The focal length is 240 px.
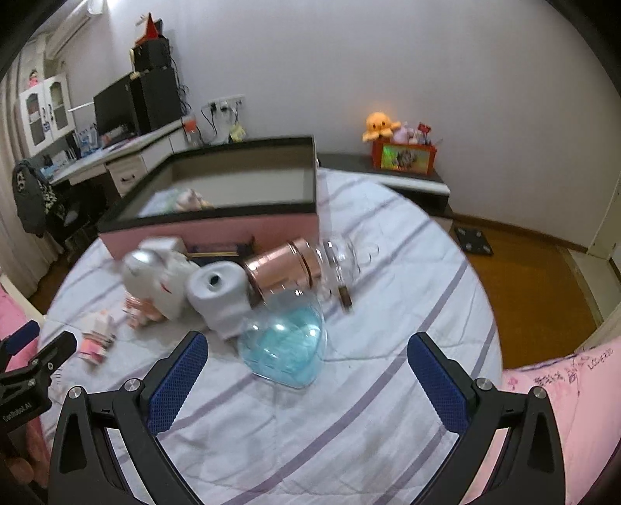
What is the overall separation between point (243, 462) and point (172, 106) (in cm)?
157.6

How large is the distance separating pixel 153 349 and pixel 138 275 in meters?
0.066

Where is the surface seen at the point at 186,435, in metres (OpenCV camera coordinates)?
(-0.082, 0.116, 0.119)

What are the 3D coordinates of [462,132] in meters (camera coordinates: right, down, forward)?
(0.922, -0.788, 1.023)

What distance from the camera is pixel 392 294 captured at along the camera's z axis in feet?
0.650

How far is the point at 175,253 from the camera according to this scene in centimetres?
17.2

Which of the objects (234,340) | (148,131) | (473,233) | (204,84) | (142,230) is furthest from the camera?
(473,233)

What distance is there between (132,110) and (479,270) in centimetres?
216.2

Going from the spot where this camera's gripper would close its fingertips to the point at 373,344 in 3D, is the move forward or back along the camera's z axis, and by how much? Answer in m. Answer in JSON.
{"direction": "forward", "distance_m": 0.038}

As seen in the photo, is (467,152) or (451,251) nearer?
(451,251)

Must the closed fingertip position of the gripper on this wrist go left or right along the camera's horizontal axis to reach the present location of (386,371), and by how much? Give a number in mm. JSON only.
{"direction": "right", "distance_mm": 56}

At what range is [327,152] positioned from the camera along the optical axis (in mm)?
1279

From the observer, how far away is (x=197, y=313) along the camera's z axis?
0.639ft

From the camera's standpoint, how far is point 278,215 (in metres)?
0.212

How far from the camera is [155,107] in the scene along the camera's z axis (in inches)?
35.23

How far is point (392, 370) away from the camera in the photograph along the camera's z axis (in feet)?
0.494

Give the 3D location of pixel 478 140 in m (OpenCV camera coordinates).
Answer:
(1.049, -0.767, 1.018)

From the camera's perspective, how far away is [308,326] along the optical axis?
16.4cm

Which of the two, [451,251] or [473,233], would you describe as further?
[473,233]

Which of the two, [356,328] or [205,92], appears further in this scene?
[205,92]

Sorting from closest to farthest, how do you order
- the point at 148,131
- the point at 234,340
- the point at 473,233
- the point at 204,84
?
the point at 234,340
the point at 148,131
the point at 204,84
the point at 473,233

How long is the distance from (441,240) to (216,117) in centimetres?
145.7

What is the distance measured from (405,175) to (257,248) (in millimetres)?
1078

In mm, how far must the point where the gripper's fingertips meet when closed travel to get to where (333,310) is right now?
66

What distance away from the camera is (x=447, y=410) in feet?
0.213

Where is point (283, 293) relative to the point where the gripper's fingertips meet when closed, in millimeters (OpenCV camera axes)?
(-18, -16, 50)

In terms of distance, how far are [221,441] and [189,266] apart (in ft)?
0.428
